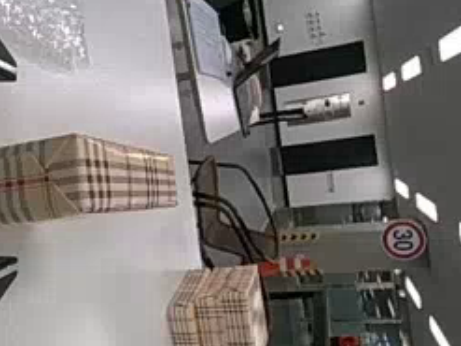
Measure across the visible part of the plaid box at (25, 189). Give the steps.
Real span: about 3.0 cm
Opposite edges: (21, 144), (29, 222)
Span in pixels = sqrt((29 - 21)^2 + (222 - 144)^2) = 78 px
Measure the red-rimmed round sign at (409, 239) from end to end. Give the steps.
Real span: about 43.4 cm
Opposite edges: (383, 239), (426, 239)
Span in pixels = 426 - 383 = 43 px
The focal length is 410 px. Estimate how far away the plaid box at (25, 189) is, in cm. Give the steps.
Distance = focal length * real span / span in pixels = 410 * 3.0 / 78 = 15.8 cm
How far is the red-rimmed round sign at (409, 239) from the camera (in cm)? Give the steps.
Distance = focal length * real span / span in pixels = 410 * 43.4 / 43 = 413.8 cm
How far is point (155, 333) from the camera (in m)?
0.435
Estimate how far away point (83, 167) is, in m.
0.148
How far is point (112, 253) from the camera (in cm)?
37.1
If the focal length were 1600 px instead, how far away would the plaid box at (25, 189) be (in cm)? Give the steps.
Distance = focal length * real span / span in pixels = 1600 * 3.0 / 78 = 61.5 cm
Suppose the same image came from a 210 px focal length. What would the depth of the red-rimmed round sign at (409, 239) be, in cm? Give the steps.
Distance = focal length * real span / span in pixels = 210 * 43.4 / 43 = 212.0 cm
